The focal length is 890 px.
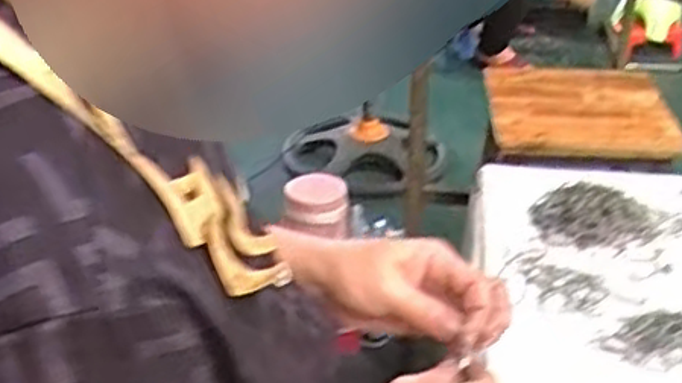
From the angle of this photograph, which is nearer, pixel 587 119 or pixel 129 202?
pixel 129 202

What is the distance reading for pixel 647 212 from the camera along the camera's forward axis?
87.5 centimetres

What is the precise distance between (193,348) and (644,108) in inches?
57.49

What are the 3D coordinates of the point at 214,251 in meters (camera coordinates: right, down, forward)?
(-0.053, 0.025, 0.377)

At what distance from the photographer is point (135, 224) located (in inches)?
9.96

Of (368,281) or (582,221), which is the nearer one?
(368,281)

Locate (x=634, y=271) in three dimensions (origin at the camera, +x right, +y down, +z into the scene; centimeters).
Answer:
(26.2, 7.1, 79.6)

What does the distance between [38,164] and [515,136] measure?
4.220 feet

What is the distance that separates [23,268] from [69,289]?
13mm

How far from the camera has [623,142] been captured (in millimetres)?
1510

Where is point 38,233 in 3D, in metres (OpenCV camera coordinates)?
(-0.080, 0.011, 0.237)

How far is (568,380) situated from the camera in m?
0.670

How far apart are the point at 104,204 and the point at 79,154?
0.061ft

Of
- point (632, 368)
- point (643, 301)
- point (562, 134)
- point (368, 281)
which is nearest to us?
point (368, 281)

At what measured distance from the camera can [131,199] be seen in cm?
25.9

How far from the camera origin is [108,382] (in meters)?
0.237

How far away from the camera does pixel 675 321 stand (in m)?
0.722

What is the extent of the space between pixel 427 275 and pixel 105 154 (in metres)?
0.344

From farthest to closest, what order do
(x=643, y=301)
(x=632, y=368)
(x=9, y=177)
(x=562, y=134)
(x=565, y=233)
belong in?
(x=562, y=134), (x=565, y=233), (x=643, y=301), (x=632, y=368), (x=9, y=177)

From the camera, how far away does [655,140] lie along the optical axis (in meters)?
1.518

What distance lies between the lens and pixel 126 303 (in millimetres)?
239

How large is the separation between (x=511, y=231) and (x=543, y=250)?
0.038 metres

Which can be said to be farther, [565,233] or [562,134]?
[562,134]
